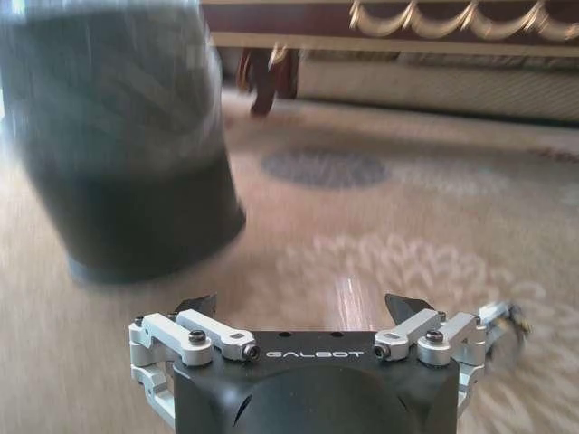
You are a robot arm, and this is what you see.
As far as I can tell, the bottle at x=352, y=301 is 47 cm from the camera.
As far as I can tell, the point at x=250, y=78 is 225 cm from the camera.
As far as I can tell, the point at x=24, y=319 is 42 cm from the camera.
As far as I can tell, the point at x=365, y=30 is 74 cm from the camera.
As far as I can tell, the point at x=431, y=103 is 182 cm from the camera.
As far as I can tell, the point at x=202, y=218 is 38 cm from the camera.
